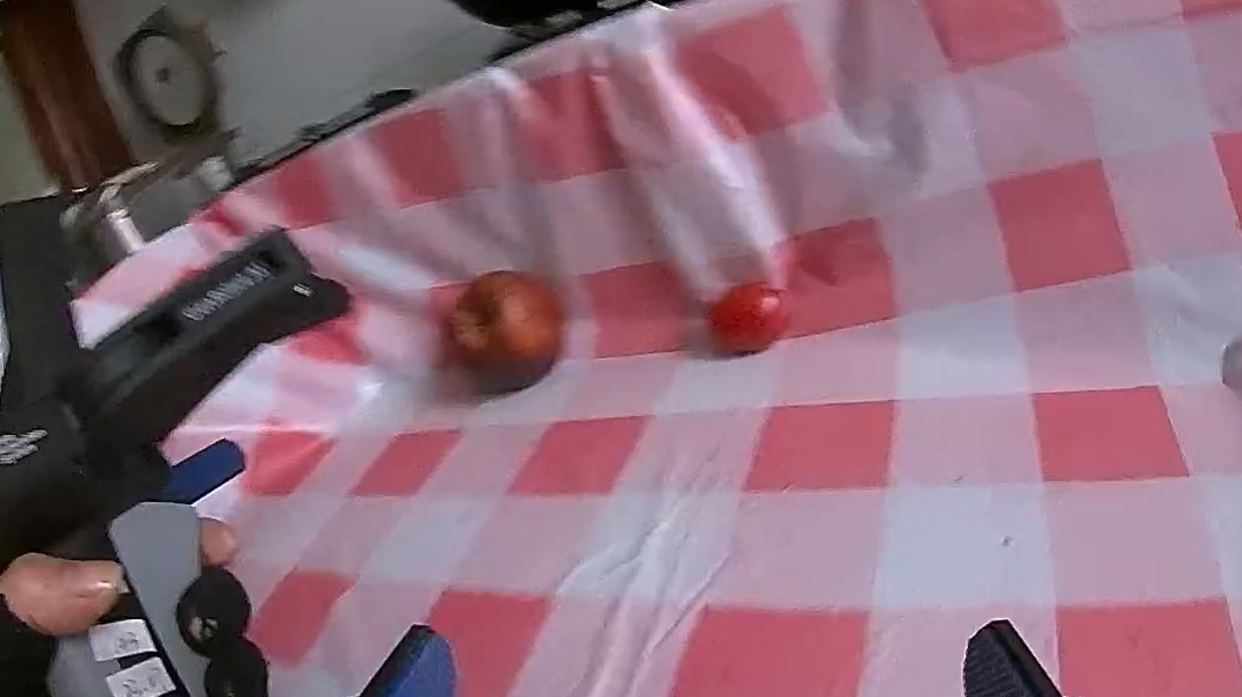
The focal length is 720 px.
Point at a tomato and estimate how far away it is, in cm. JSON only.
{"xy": [750, 316], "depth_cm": 34.3}
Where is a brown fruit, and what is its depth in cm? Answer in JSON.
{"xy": [505, 321], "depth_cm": 35.5}
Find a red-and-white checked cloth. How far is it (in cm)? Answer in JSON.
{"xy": [1214, 342], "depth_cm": 24.5}
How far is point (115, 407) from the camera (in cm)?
13.5
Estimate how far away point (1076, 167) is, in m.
0.275
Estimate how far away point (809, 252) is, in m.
0.344
